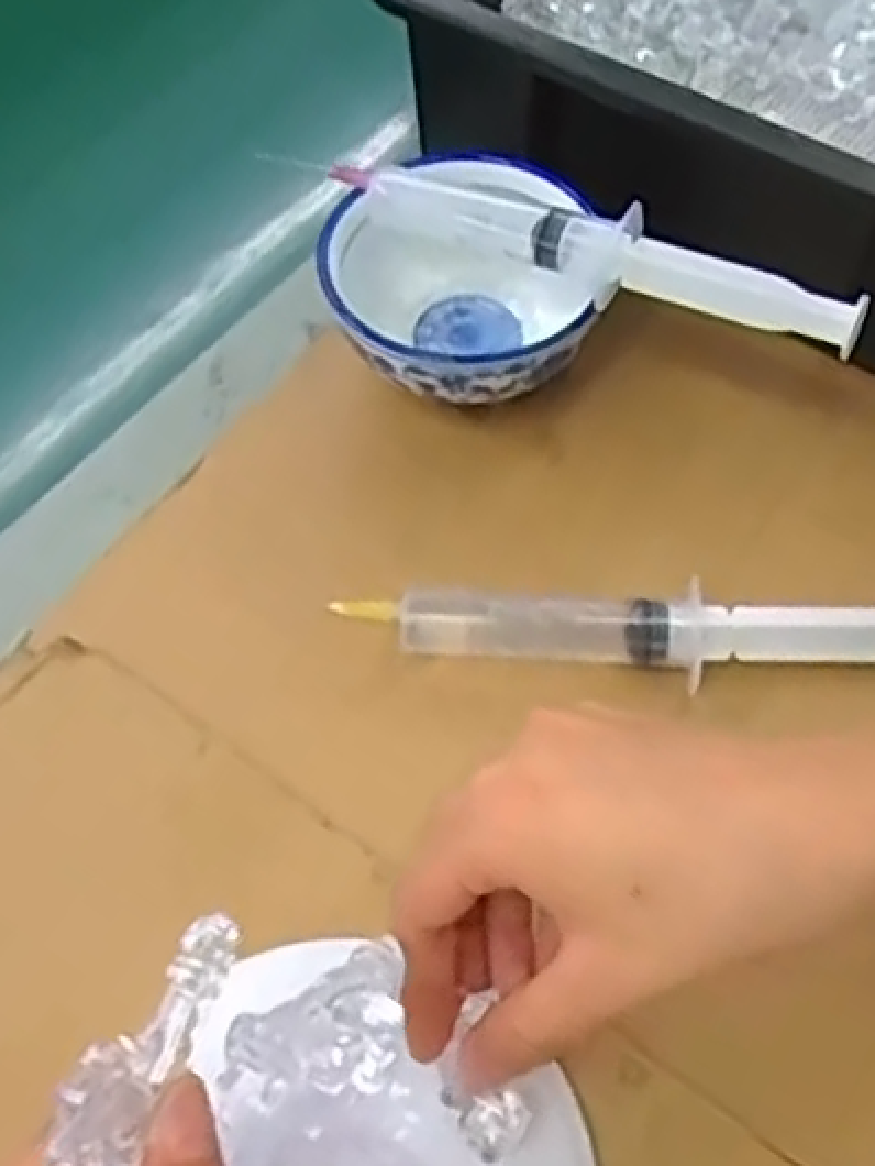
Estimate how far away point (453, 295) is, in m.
0.428
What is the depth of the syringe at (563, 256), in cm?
42.8
